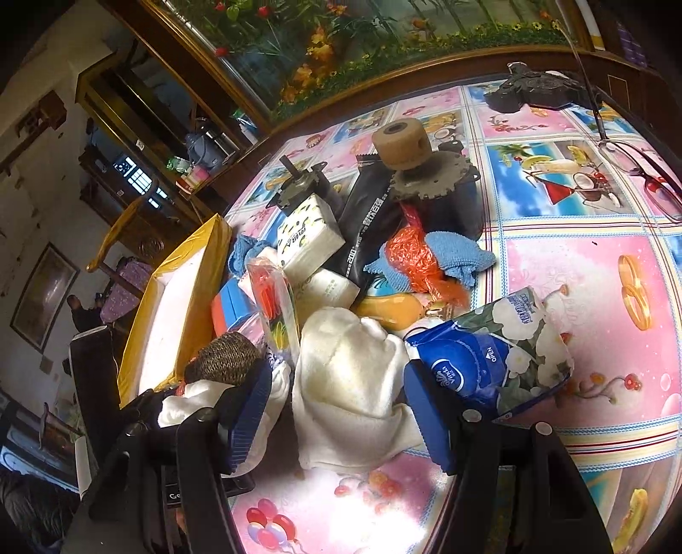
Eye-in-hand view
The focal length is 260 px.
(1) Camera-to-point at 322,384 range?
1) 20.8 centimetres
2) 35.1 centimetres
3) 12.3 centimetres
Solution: 3)
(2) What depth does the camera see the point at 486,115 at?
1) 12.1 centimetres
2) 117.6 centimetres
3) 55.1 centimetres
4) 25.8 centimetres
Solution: 4)
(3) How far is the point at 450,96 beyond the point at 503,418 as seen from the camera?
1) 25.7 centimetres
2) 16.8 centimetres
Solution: 1)
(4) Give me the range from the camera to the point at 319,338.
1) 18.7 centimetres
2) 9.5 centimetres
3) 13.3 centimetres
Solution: 3)
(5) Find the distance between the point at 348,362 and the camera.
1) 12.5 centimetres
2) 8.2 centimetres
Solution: 1)
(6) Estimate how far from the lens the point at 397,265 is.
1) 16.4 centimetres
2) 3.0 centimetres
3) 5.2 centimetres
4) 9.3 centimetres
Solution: 1)
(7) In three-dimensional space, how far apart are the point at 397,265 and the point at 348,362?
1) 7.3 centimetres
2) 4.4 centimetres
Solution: 1)
